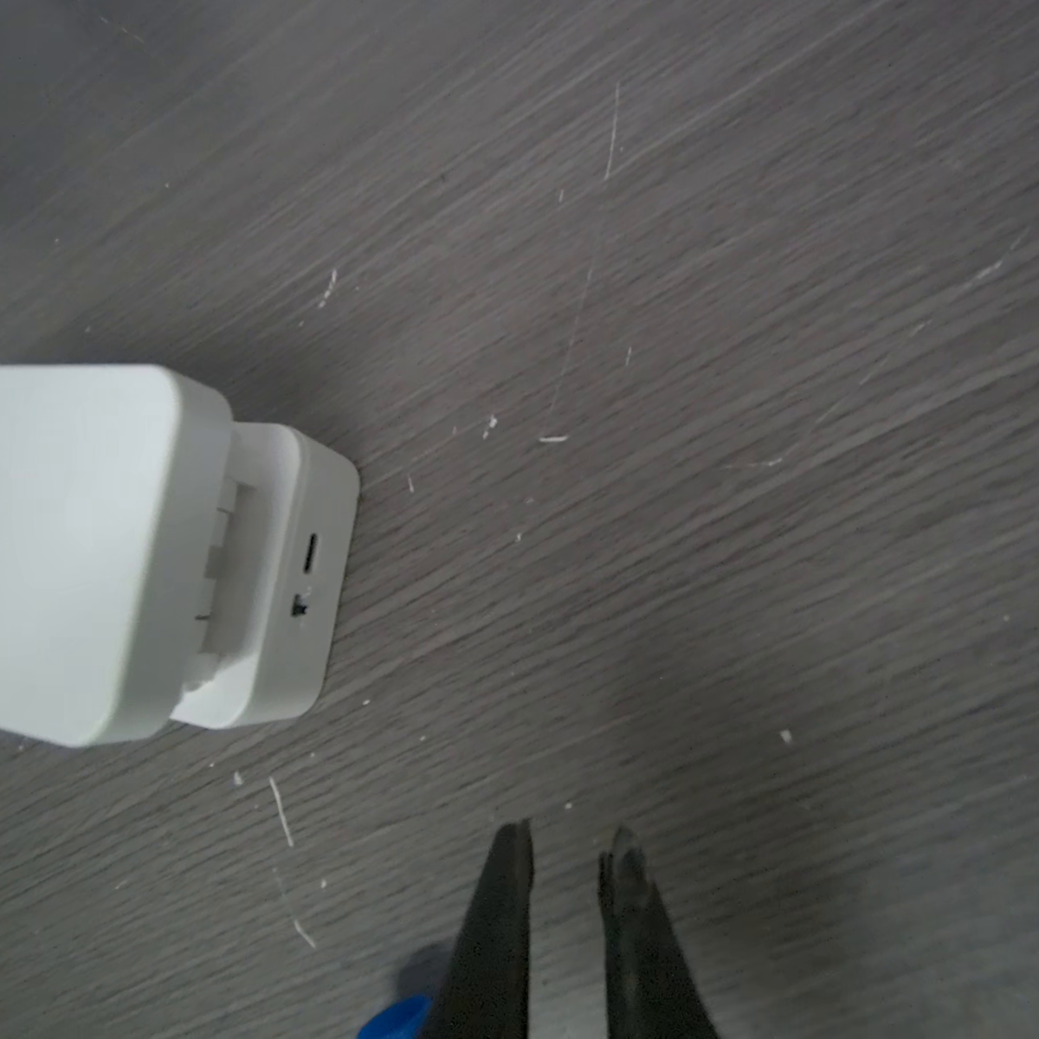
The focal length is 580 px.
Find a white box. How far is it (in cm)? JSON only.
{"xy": [14, 538], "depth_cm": 11.3}
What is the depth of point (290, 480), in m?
0.13
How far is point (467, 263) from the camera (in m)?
0.16
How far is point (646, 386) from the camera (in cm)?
14.1
